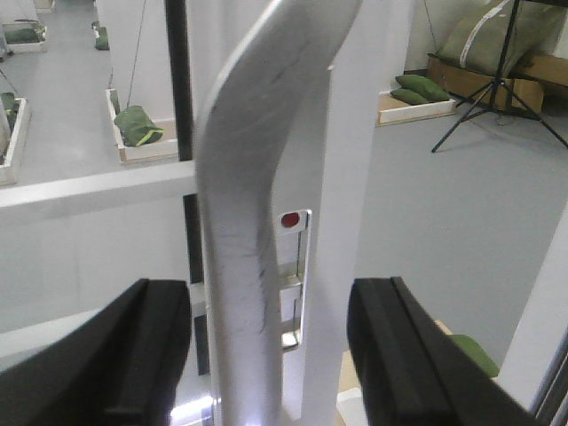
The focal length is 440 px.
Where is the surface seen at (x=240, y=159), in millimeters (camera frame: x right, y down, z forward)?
(-8, -9, 115)

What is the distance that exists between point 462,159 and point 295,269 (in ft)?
8.070

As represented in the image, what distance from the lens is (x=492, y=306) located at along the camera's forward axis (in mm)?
1470

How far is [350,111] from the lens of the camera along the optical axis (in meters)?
0.180

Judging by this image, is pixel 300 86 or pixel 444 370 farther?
pixel 300 86

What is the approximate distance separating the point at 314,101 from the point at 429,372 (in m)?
0.119

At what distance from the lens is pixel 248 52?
0.104 meters

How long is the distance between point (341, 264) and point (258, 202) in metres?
0.109

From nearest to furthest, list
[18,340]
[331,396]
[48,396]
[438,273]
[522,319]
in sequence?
[48,396]
[18,340]
[331,396]
[522,319]
[438,273]

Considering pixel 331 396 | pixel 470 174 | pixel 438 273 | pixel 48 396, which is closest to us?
pixel 48 396

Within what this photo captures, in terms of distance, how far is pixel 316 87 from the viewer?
0.602 feet

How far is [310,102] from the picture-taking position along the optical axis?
18.0 centimetres

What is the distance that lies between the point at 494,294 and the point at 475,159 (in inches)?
43.75

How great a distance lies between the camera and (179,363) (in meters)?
0.102

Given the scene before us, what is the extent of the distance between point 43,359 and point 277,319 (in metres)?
0.083

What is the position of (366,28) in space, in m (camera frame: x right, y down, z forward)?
(0.035, -0.061, 0.165)

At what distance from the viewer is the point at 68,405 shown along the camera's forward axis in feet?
0.231

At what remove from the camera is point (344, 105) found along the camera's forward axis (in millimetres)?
177

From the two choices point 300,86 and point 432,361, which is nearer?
point 432,361

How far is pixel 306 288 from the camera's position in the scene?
220mm

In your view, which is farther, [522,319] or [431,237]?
[431,237]

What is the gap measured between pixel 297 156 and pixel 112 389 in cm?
12.0

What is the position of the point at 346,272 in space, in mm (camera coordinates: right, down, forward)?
(38, 41, 225)
